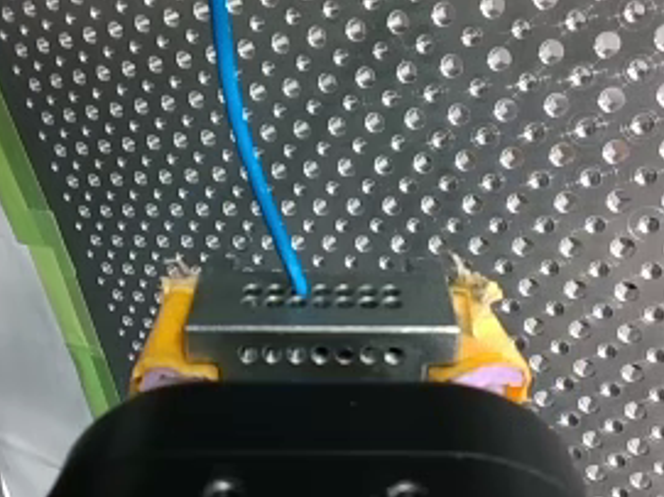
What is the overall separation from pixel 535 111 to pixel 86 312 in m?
0.353

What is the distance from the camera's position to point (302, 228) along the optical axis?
378 millimetres

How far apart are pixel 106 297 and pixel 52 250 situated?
0.174 feet

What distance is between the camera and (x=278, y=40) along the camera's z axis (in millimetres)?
338

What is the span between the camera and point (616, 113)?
276mm

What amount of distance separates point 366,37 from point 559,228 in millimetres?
114

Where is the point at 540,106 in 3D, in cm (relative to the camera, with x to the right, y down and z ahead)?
(8.0, -5.5, 28.9)

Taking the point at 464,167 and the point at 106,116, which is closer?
the point at 464,167

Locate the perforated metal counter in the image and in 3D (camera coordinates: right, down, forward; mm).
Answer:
[662, 206], at (125, -16, 283)

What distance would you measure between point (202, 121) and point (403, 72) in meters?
0.117

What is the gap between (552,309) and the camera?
0.329 meters

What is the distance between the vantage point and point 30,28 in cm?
41.3

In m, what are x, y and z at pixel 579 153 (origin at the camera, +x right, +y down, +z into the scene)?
(0.096, -0.037, 0.289)

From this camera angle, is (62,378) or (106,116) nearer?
(106,116)

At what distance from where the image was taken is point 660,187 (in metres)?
0.280

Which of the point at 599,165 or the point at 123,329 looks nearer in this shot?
the point at 599,165

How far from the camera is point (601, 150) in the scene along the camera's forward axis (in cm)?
28.5

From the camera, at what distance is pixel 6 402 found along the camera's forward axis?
0.655 meters
